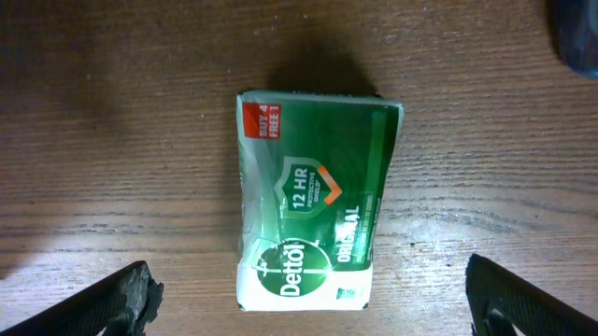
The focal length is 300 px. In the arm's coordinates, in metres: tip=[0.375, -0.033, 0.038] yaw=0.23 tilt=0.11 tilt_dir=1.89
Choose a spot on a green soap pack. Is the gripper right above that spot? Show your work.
Green soap pack: at (316, 139)
Where the gripper would land: (296, 251)
Offset right in the image ≈ 0.005 m
Offset up in the image ≈ 0.041 m
Image right, in the arm's axes = (cos(yaw), sin(yaw)) = (cos(0.23), sin(0.23)) = (0.974, 0.228)
Image up, in the arm's axes = (-sin(yaw), cos(yaw)) = (-0.228, 0.974)
Move = offset right × image right + offset up × image up = 0.005 × (0.974, 0.228) + 0.041 × (-0.228, 0.974) = (-0.004, 0.041) m
Goal = tip + move = (0.375, -0.033) + (-0.004, 0.041) = (0.371, 0.008) m
Length of the move = √((-0.004)² + 0.041²) = 0.041 m
Lined up (within 0.02 m)? 0.041 ≥ 0.02, so no
